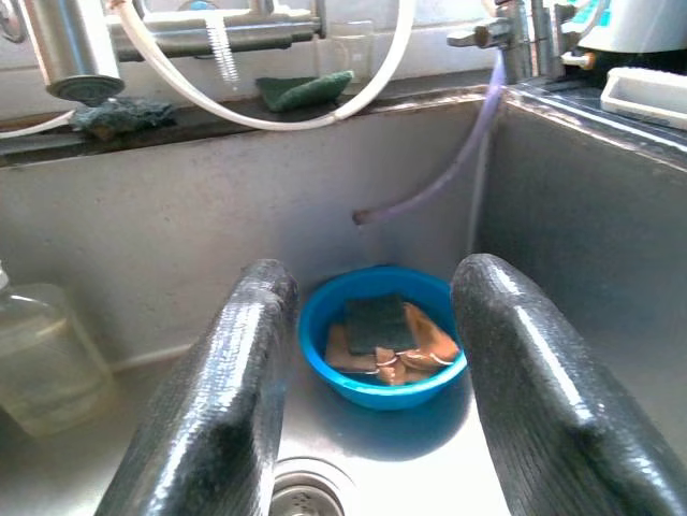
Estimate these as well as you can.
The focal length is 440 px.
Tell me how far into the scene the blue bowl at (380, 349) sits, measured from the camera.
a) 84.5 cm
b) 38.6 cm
b) 38.6 cm

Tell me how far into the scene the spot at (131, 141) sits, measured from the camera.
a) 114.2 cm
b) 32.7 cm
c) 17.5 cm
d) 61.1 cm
b) 32.7 cm

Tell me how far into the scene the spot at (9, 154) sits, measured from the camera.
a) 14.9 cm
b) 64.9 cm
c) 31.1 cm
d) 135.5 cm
c) 31.1 cm

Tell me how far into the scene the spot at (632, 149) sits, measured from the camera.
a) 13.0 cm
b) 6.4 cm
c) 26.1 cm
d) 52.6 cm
c) 26.1 cm

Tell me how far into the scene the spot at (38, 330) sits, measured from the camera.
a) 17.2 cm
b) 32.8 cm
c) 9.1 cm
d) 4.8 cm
b) 32.8 cm

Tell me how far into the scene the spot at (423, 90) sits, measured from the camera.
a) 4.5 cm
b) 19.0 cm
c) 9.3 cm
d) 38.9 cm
d) 38.9 cm

